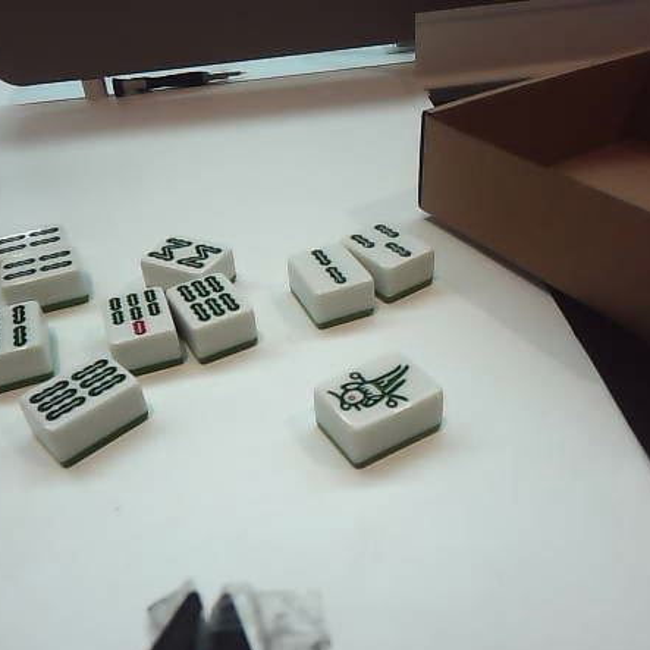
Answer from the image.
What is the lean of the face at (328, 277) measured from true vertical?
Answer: 89 degrees
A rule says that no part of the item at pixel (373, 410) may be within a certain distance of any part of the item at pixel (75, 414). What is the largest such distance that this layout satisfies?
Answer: 8 centimeters
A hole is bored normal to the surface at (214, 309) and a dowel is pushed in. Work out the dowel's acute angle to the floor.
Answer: 88 degrees
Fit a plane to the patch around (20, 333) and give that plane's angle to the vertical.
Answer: 90 degrees
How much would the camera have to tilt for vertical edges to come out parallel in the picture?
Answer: 36 degrees
